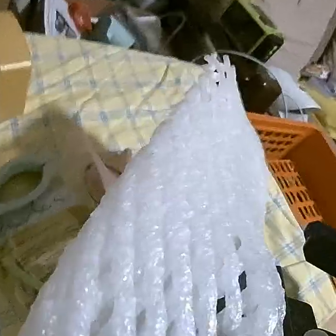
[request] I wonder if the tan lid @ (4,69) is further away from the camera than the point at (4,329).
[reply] Yep.
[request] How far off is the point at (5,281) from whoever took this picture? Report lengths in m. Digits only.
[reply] 0.169
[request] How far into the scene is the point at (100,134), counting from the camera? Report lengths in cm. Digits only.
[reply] 28.2
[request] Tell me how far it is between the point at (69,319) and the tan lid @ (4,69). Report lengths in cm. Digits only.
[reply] 18.4
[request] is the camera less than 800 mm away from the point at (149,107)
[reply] Yep.
